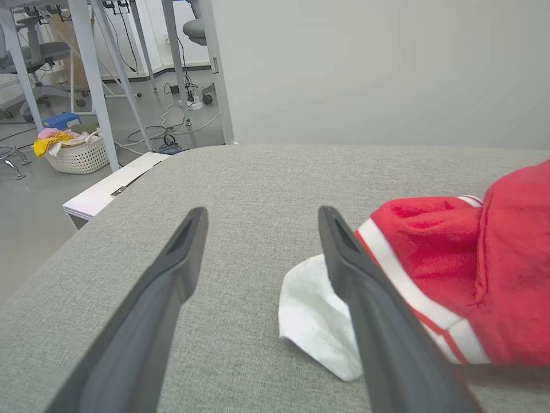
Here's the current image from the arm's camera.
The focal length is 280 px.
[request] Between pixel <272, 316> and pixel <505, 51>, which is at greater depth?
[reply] pixel <505, 51>
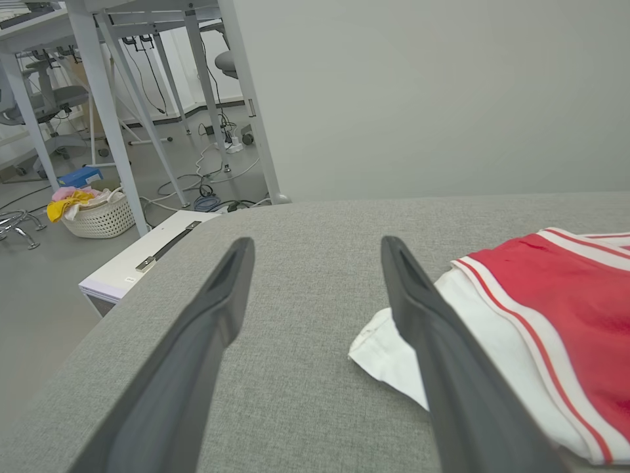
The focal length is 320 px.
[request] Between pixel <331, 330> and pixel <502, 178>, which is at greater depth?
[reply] pixel <502, 178>
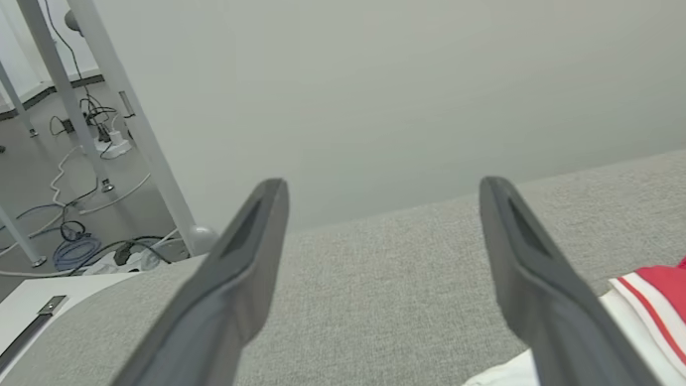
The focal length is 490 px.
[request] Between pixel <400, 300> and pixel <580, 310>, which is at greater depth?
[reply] pixel <400, 300>
